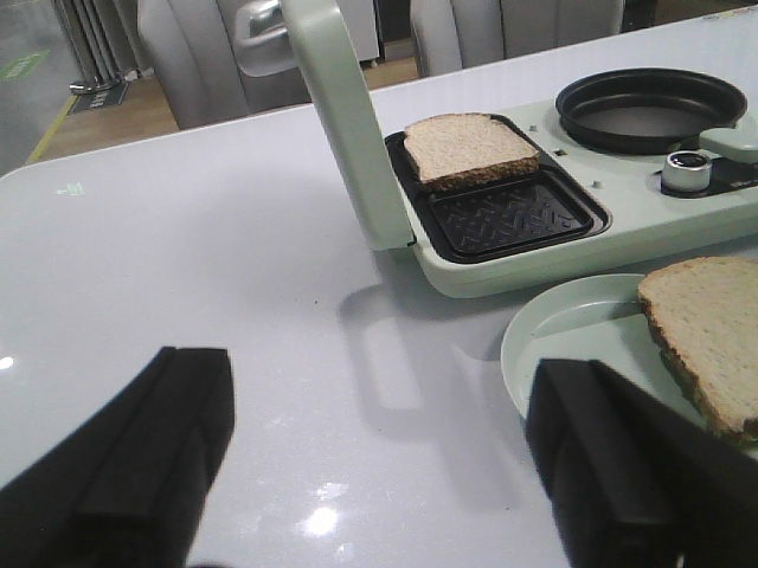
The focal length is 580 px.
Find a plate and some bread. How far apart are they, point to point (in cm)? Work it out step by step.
Plate: at (585, 318), depth ≈ 43.3 cm
Bread: at (456, 150), depth ≈ 53.8 cm
Difference in the image plane ≈ 16.6 cm
Depth difference = 53.8 − 43.3 = 10.5 cm
Distance = √(difference in the image plane² + depth difference²) = √(16.6² + 10.5²) = 19.6 cm
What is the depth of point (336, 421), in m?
0.40
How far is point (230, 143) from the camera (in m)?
0.81
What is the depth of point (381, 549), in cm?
32.4
